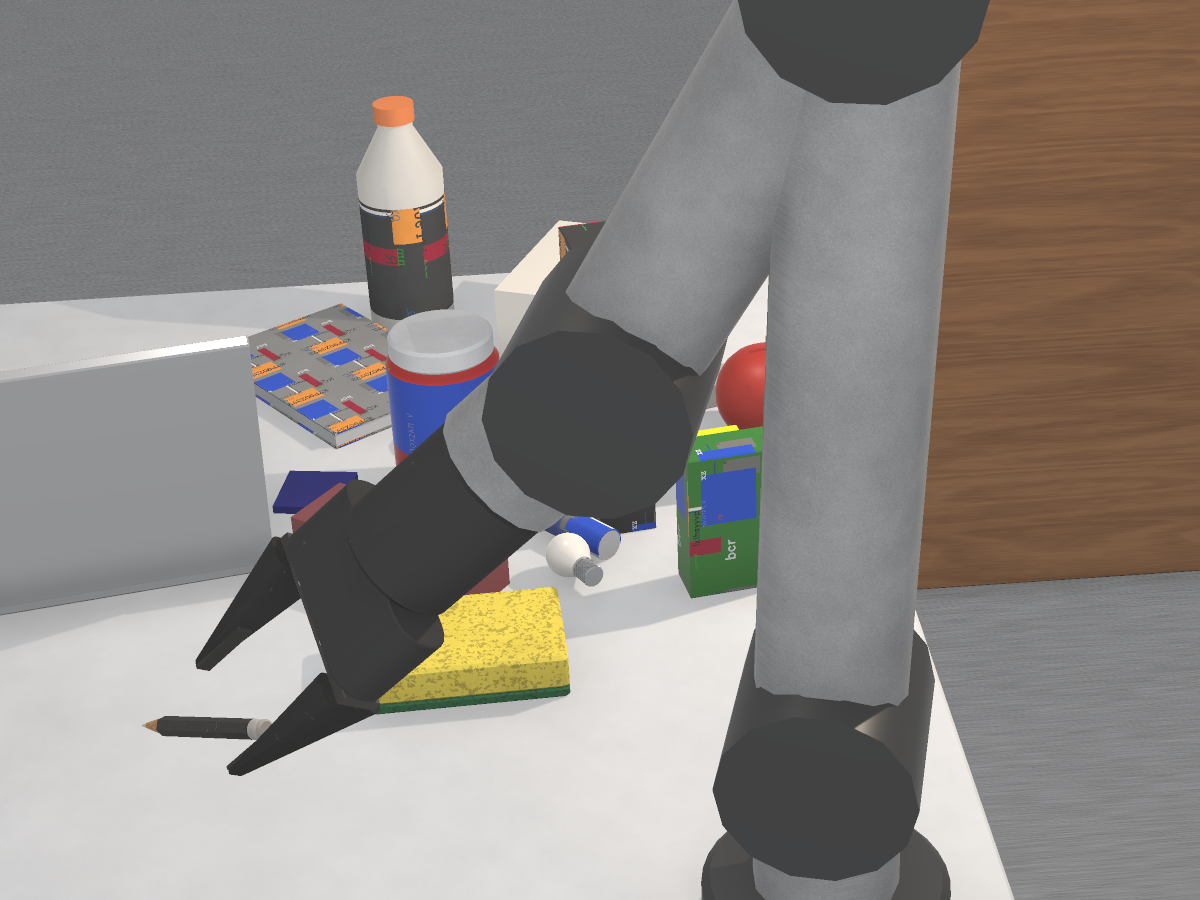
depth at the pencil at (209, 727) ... 0.99 m
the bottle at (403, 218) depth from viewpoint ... 1.52 m
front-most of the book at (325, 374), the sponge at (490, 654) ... The sponge
